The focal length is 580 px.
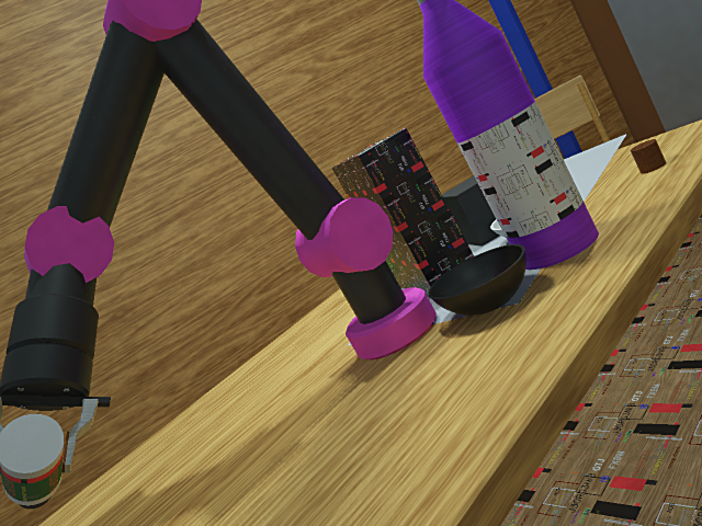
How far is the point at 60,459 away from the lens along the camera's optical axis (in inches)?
17.27

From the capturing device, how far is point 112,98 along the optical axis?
0.538 meters

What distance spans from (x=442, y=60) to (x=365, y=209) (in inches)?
6.45

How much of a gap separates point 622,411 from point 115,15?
1732 millimetres

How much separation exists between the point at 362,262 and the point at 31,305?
12.04 inches

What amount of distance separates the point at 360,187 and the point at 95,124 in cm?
31.3

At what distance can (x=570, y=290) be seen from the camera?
1.714 ft

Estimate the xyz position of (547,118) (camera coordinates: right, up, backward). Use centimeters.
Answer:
(92.7, 67.9, -274.1)

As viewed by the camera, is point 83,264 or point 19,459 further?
point 83,264

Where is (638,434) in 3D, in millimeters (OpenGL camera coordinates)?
(803, -479, -1623)

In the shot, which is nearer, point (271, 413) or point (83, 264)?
point (83, 264)

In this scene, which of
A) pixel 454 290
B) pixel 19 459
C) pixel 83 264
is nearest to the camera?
pixel 19 459

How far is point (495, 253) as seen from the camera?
62.6cm

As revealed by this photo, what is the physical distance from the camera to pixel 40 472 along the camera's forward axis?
41.5 centimetres

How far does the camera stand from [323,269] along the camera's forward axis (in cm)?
62.4

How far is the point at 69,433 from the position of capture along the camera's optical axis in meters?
0.483

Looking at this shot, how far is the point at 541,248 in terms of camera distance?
23.62 inches

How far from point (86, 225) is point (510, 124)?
42.2 centimetres

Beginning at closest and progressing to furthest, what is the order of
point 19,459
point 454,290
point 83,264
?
1. point 19,459
2. point 83,264
3. point 454,290

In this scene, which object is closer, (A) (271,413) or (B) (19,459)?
(B) (19,459)

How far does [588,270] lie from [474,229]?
26.8cm

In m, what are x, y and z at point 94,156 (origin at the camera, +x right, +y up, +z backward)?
(-0.240, 0.100, -0.545)

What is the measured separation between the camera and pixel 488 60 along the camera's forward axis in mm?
559
